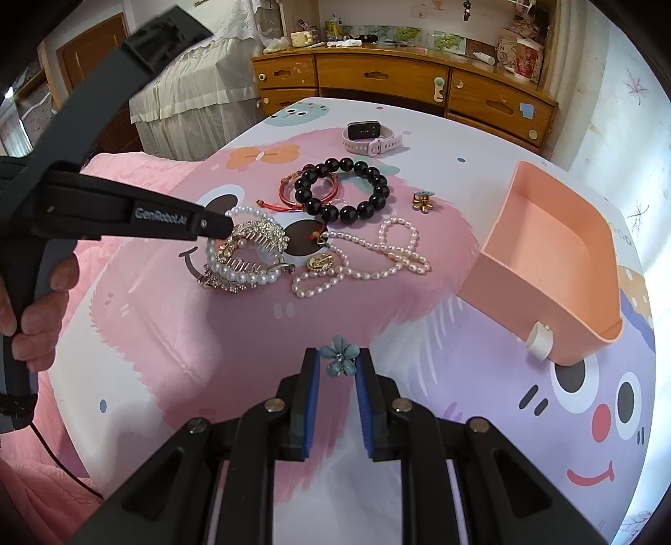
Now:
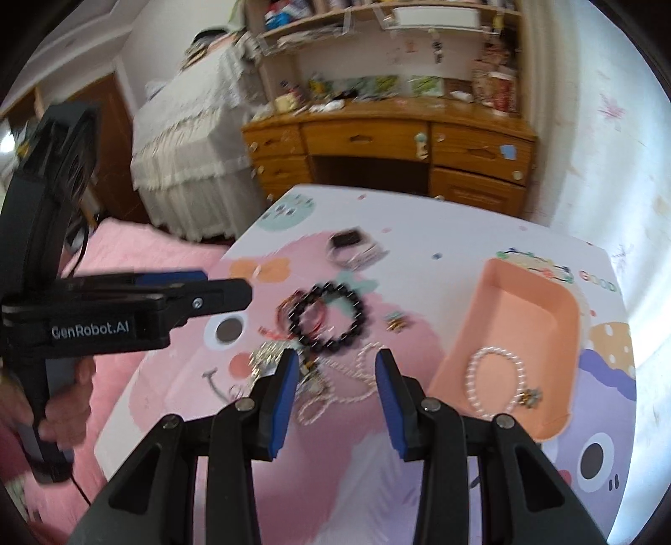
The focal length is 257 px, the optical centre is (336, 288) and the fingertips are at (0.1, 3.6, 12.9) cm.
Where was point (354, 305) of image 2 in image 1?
[372, 182]
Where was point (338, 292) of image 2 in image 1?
[354, 170]
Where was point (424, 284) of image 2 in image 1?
[450, 179]
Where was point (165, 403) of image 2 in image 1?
[130, 293]
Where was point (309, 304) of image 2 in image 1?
[319, 178]
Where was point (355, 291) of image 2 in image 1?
[374, 169]
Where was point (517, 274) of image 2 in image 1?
[548, 186]
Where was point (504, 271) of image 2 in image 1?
[536, 180]
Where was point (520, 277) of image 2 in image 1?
[552, 190]
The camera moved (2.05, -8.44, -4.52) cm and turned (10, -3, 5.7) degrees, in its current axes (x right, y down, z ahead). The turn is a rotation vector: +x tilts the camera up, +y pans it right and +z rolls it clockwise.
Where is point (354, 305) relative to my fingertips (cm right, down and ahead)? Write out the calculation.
Same point in image 1: (372, 182)
Lens distortion: too large to triangulate
Depth by eye ≈ 28.4 cm
Right of the camera = (x − centre x) × depth / focal length = (354 − 336) × 28.4 / 257 = 2.0 cm
Down from the camera = (y − centre y) × depth / focal length = (305 − 288) × 28.4 / 257 = 1.9 cm
Offset = (right, down, depth) − fingertips = (2.0, 1.9, 28.4) − (0.1, 3.6, 12.9) = (1.9, -1.7, 15.5) cm
If I closed now, would that point be between the fingertips? no
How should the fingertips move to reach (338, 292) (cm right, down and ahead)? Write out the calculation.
Same point in image 1: (354, 170)
Lens distortion: too large to triangulate
Depth by eye ≈ 30.6 cm
Right of the camera = (x − centre x) × depth / focal length = (338 − 336) × 30.6 / 257 = 0.2 cm
Down from the camera = (y − centre y) × depth / focal length = (292 − 288) × 30.6 / 257 = 0.5 cm
Offset = (right, down, depth) − fingertips = (0.2, 0.5, 30.6) − (0.1, 3.6, 12.9) = (0.1, -3.1, 17.7) cm
If I closed now, would that point be between the fingertips? no
